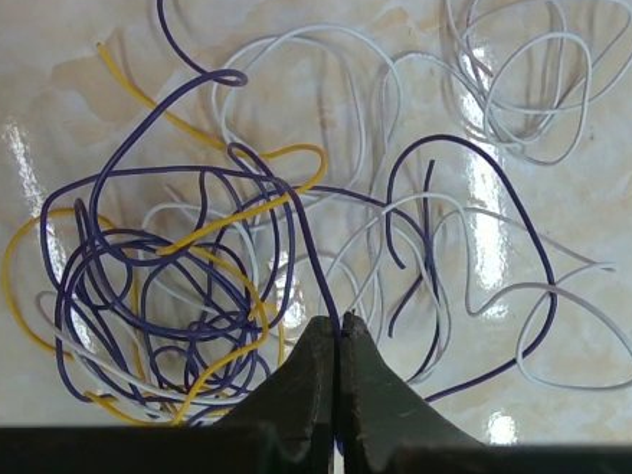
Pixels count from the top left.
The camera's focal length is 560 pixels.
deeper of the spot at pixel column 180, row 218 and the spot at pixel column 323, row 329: The spot at pixel column 180, row 218
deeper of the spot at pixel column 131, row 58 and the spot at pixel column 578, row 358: The spot at pixel column 578, row 358
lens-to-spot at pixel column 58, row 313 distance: 0.23 m
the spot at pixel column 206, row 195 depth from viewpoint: 0.22 m
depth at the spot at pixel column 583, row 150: 0.24 m
